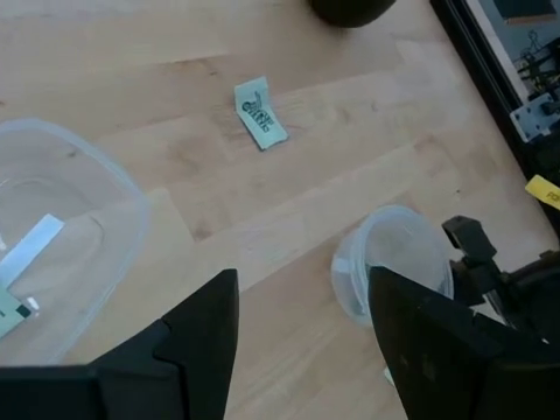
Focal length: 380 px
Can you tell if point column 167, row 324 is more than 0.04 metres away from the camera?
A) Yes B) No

A)

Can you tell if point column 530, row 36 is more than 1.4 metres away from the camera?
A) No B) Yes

B)

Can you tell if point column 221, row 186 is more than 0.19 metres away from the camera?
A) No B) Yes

B)

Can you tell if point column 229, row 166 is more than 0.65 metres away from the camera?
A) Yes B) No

B)

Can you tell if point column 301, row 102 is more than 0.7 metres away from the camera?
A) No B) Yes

A)

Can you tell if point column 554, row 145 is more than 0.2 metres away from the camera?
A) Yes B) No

A)

